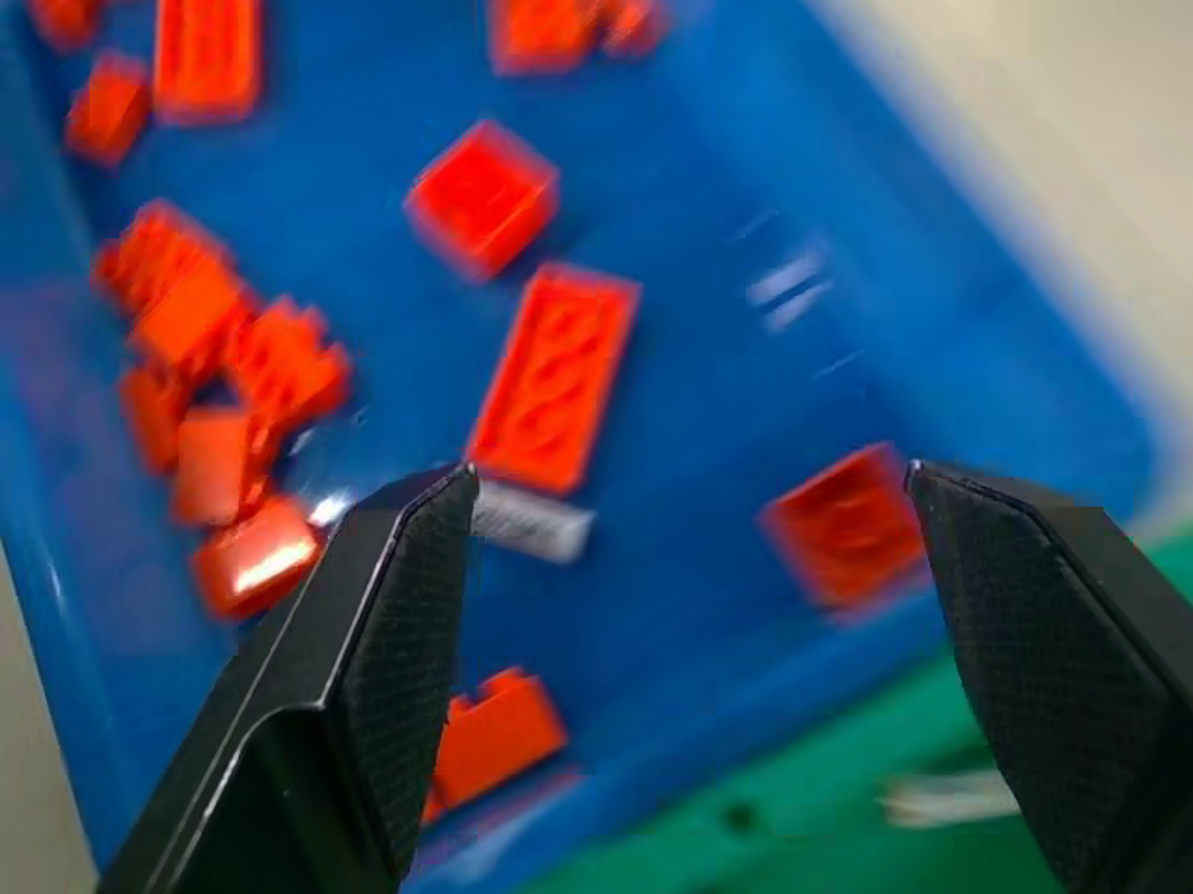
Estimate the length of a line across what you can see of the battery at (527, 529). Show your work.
Real size ≈ 1.6 cm
Opposite edges: (520, 553), (539, 494)
Apparent size = √((539 − 520)² + (553 − 494)²) = 62 px
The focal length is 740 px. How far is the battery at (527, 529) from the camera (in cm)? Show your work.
Distance from the camera = focal length × real size / apparent size = 740 × 1.6 / 62 = 19.1 cm
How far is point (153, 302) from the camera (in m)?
0.214
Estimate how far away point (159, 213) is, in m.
0.233
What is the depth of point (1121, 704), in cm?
6.3
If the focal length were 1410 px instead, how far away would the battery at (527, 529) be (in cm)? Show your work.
Distance from the camera = focal length × real size / apparent size = 1410 × 1.6 / 62 = 36.4 cm
